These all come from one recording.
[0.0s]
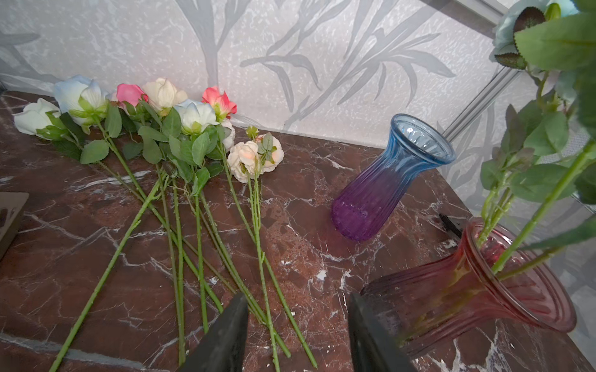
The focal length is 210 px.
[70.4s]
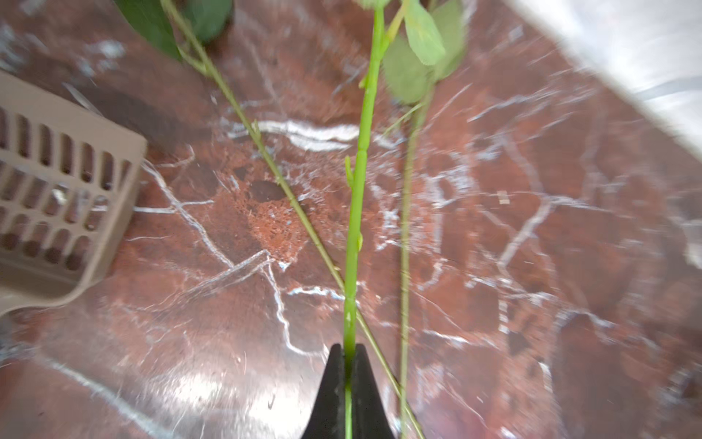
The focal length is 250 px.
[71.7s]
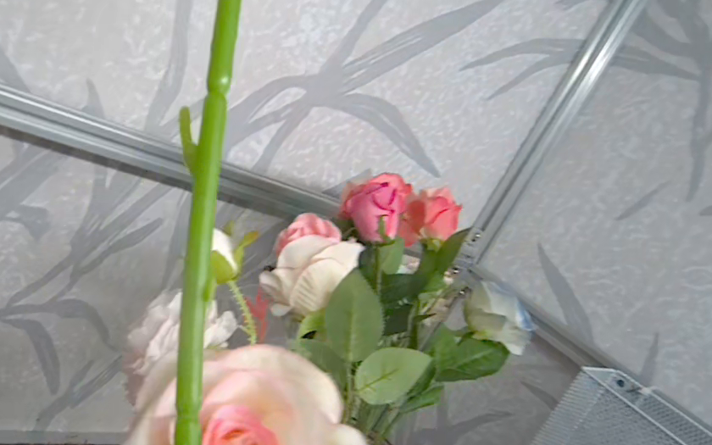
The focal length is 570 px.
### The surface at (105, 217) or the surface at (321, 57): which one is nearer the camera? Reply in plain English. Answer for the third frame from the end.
The surface at (105, 217) is closer.

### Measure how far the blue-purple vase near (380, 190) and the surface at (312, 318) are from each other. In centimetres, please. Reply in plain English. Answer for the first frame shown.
Around 21.6 cm, point to point.

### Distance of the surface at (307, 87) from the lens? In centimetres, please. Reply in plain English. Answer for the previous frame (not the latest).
Around 18.3 cm.

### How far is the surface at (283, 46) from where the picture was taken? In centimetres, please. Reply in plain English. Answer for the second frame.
It's roughly 17.8 cm from the lens.

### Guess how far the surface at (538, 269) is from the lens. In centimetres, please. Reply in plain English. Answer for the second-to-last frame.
The camera is 23.5 cm from the surface at (538, 269).

